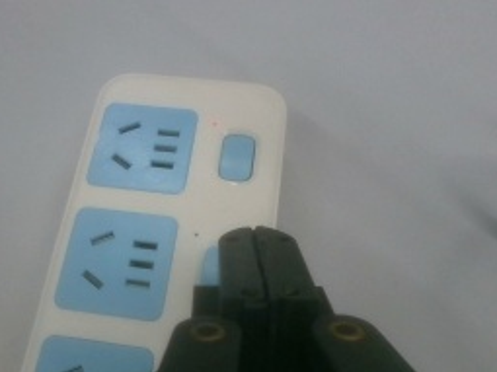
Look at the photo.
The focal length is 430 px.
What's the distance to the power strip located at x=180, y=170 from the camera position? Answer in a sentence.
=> Relative to the camera, the power strip located at x=180, y=170 sits at a depth of 5.8 inches.
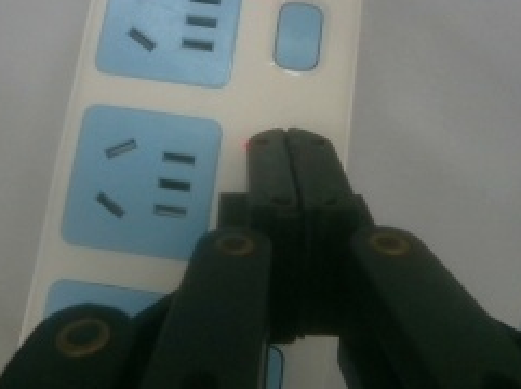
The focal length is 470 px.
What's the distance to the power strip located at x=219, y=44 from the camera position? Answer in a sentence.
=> Relative to the camera, the power strip located at x=219, y=44 sits at a depth of 4.8 inches.
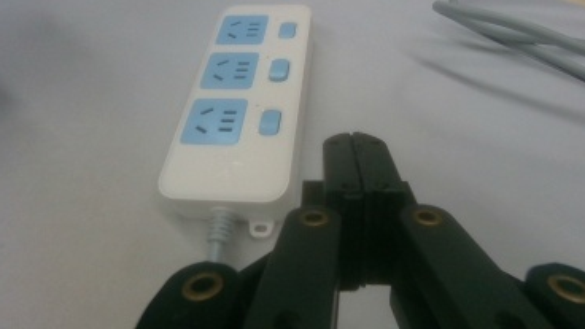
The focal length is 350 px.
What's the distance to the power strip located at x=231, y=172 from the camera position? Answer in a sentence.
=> Relative to the camera, the power strip located at x=231, y=172 sits at a depth of 7.2 inches.
